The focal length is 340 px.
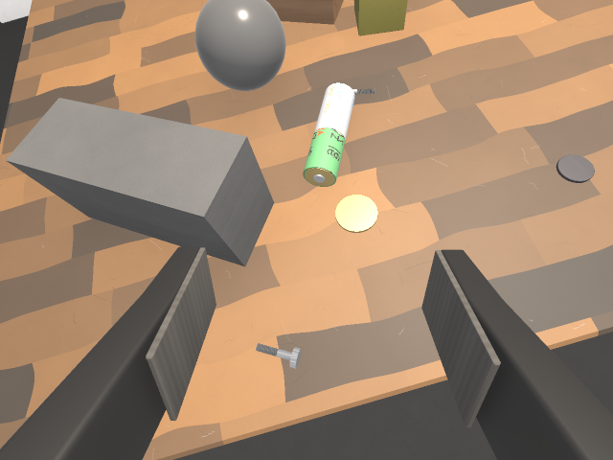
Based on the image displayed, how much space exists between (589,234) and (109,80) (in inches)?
14.36

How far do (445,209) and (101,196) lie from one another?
0.620 feet

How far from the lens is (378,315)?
17.8 cm

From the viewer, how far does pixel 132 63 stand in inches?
11.80

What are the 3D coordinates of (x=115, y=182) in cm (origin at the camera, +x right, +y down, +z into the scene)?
(-9.0, -2.2, 15.9)

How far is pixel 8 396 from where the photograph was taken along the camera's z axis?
0.18 meters

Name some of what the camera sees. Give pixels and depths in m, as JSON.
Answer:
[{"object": "coin", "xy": [356, 214], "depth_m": 0.204}, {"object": "battery", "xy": [329, 136], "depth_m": 0.209}, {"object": "bolt", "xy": [282, 354], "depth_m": 0.169}, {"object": "block", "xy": [150, 176], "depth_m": 0.158}, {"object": "ball", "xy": [240, 42], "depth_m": 0.215}]

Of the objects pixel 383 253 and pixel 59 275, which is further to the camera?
pixel 59 275

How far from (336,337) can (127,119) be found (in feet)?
0.52

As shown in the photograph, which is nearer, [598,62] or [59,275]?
[59,275]

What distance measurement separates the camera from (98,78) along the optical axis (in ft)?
0.97

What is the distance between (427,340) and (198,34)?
232 millimetres

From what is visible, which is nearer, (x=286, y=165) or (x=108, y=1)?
(x=286, y=165)

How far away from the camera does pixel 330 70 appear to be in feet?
0.87

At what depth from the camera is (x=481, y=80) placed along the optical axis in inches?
9.45

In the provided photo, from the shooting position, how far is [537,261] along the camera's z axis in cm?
18.0

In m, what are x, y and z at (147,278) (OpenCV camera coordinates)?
(-0.096, 0.029, 0.205)

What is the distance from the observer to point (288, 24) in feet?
0.97
